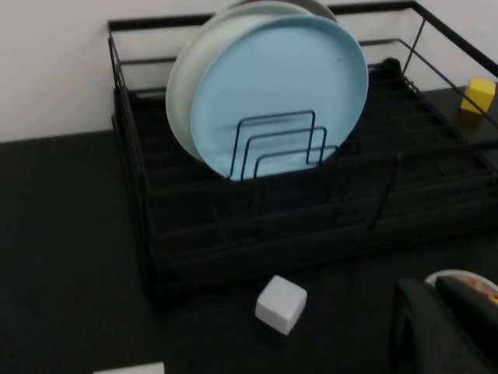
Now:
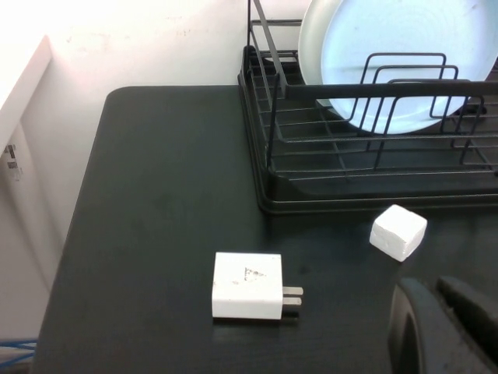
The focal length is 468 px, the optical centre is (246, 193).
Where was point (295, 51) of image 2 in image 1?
hidden
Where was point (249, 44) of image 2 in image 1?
[118, 87]
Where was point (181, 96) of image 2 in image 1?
[49, 151]
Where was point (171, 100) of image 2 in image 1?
[37, 158]
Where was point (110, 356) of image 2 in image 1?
out of view
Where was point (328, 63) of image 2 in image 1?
[200, 126]
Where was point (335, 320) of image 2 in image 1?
out of view
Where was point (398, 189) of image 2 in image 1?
[279, 256]
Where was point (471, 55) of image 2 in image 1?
[337, 104]
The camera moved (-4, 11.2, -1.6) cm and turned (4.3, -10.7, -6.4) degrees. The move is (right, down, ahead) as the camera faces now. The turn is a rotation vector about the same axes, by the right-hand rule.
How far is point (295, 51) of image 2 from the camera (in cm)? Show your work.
Same point in image 1: hidden, so can't triangulate
Depth by eye ≈ 73.8 cm
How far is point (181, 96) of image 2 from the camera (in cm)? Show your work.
Same point in image 1: (49, 151)
Lens distortion: small
Corrected for the turn = (49, 151) rotated by (-4.3, 10.7, 6.4) degrees = (150, 172)
Shift in y = 172 - 96 = 76 px
Pixels from centre = 172 - 193 = -21 px
Depth = (focal length × move down - pixels from centre × move ahead) / shift = (468 × 11.2 - (-21) × (-1.6)) / 76 = (5241.6 - 33.6) / 76 = 5208 / 76 = 68.5 cm
